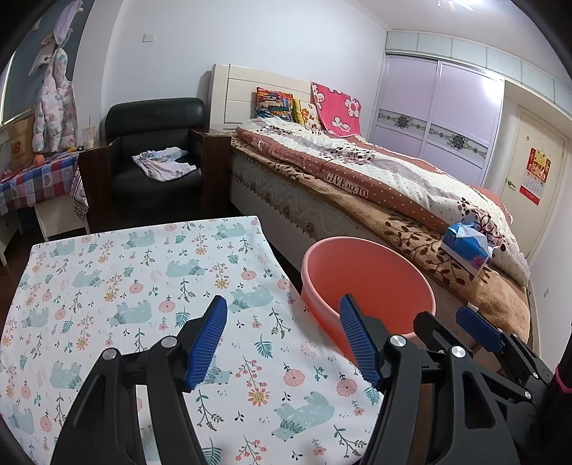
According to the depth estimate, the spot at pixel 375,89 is 2370 mm from the camera.
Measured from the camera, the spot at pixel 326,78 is 1940 mm away.
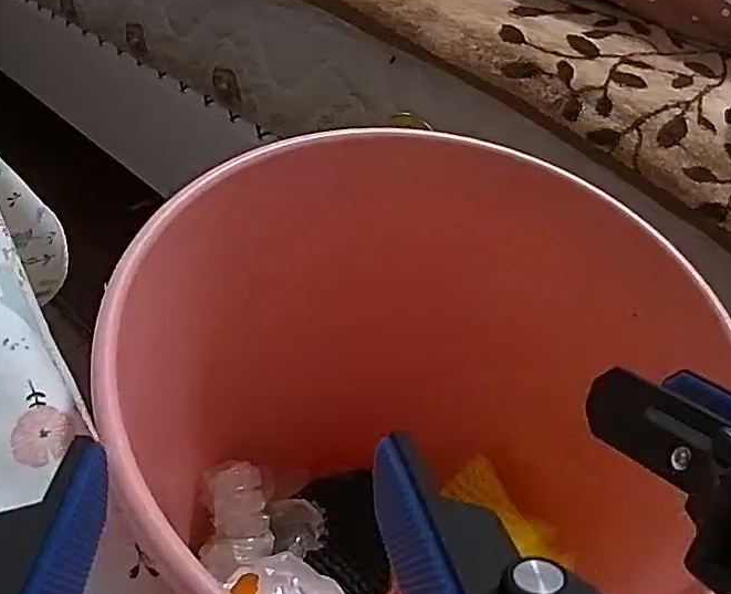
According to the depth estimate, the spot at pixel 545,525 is 330 mm from the camera.
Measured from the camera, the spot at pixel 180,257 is 227 mm away.
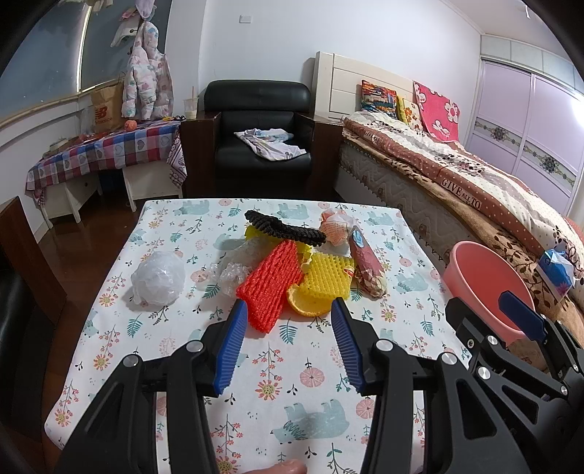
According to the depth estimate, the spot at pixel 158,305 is 224 mm from the camera.
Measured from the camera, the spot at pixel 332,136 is 1167 mm away.
